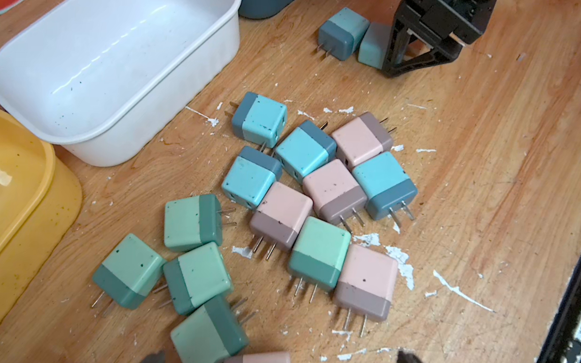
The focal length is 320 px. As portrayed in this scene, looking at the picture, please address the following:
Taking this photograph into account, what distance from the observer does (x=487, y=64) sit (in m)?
0.368

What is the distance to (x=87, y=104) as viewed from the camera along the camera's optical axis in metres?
0.350

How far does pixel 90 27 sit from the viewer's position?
1.168 ft

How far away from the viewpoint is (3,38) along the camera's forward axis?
405 mm

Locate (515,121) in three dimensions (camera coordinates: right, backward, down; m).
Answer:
(0.229, -0.335, -0.057)

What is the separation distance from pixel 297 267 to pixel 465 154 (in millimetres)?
200

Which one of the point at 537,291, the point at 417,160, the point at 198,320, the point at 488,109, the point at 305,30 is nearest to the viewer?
the point at 198,320

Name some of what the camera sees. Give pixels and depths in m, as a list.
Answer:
- plugs (332, 189): 0.277 m

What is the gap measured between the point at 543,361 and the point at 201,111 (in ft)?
1.208

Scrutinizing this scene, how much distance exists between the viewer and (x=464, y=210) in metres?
0.295

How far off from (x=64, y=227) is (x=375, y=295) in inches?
10.95

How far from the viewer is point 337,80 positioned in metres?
0.363

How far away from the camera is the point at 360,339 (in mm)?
251

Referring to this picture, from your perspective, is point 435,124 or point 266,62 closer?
point 435,124

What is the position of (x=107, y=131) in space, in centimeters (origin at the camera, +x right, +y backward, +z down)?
(-15.7, -26.3, -4.0)

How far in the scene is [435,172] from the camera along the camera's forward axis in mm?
312

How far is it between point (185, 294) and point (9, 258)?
139 millimetres

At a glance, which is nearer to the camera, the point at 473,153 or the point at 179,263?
the point at 179,263
